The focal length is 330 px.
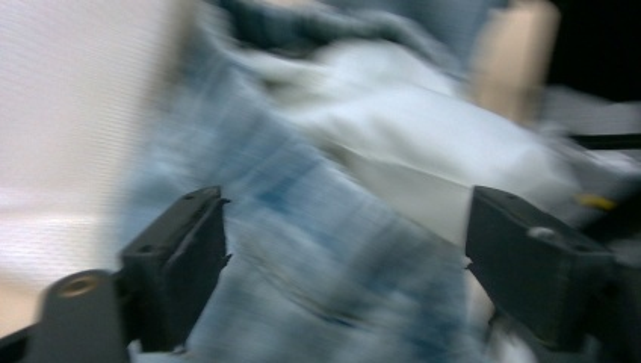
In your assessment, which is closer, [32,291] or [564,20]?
[32,291]

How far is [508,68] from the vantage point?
30.9 centimetres

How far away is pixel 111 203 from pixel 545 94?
365 mm

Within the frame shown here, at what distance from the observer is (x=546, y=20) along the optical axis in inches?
13.65

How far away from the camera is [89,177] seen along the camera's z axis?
8.28 inches

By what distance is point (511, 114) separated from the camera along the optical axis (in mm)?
286

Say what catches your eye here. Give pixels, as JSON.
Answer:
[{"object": "denim shorts", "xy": [318, 250]}]

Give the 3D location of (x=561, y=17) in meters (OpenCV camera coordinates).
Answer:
(0.259, -0.177, 0.350)

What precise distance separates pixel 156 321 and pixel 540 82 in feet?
1.192

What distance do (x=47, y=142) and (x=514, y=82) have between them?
37.9cm

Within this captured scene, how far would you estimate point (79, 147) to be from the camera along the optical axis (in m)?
0.217

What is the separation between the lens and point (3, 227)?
0.192m

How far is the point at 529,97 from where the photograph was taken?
29.7 cm

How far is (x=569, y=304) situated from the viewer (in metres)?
0.057

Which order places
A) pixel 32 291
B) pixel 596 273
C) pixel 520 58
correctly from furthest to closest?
pixel 520 58 > pixel 32 291 > pixel 596 273

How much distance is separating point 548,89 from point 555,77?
0.021 metres

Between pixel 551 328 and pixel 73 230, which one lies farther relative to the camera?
pixel 73 230

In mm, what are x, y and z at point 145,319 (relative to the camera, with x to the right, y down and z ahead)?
(-33, 26, 61)
